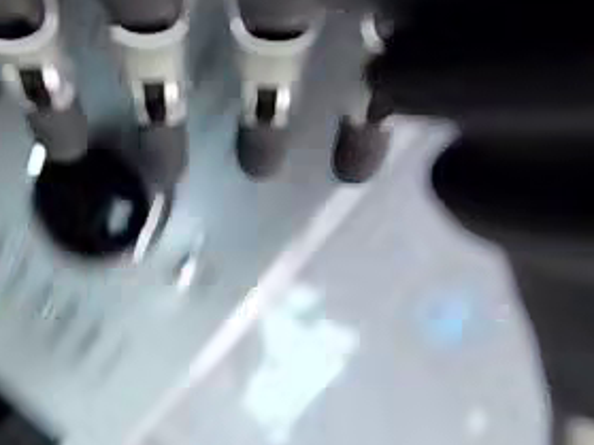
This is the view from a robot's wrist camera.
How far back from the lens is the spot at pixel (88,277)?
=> 23.8 cm
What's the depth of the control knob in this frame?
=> 21.4 cm
